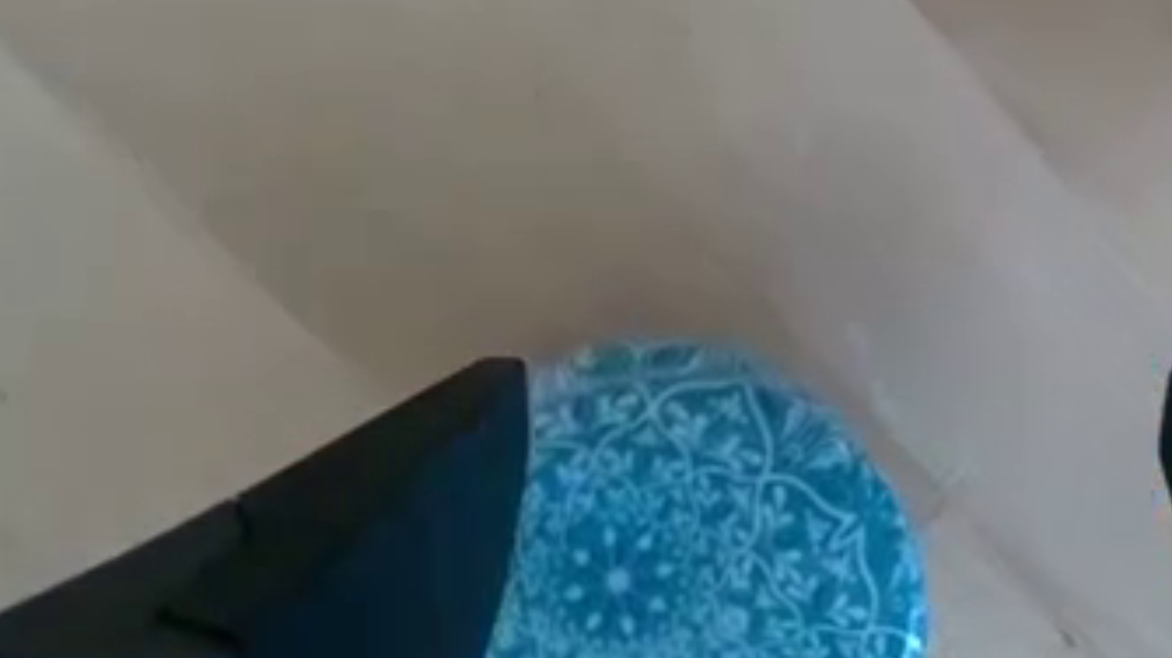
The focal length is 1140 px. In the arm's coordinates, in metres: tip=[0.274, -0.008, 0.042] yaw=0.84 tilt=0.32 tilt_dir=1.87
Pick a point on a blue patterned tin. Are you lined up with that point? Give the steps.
Blue patterned tin: at (704, 593)
Where the gripper would land: (761, 314)
Offset right in the picture: about -0.015 m
Offset up in the picture: about -0.020 m
Picture right, in the arm's axes = (cos(yaw), sin(yaw)) = (cos(0.84), sin(0.84)) = (0.667, 0.745)
Picture up, in the arm's axes = (-sin(yaw), cos(yaw)) = (-0.745, 0.667)
Move = offset right * picture right + offset up * picture up = -0.015 * (0.667, 0.745) + (-0.020) * (-0.745, 0.667) = (0.005, -0.025) m
Goal = tip + move = (0.274, -0.008) + (0.005, -0.025) = (0.279, -0.033) m
Length of the move = sqrt(0.005^2 + (-0.025)^2) = 0.025 m
Lined up (within 0.02 m)? 0.025 >= 0.02, so no
